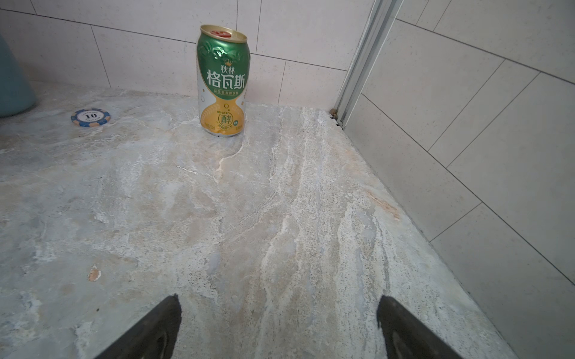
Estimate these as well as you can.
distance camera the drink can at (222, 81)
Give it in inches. 9.5 in
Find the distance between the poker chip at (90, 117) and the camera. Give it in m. 0.269 m
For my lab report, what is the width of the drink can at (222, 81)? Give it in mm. 61 mm
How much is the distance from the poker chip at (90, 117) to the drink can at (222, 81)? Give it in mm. 188 mm
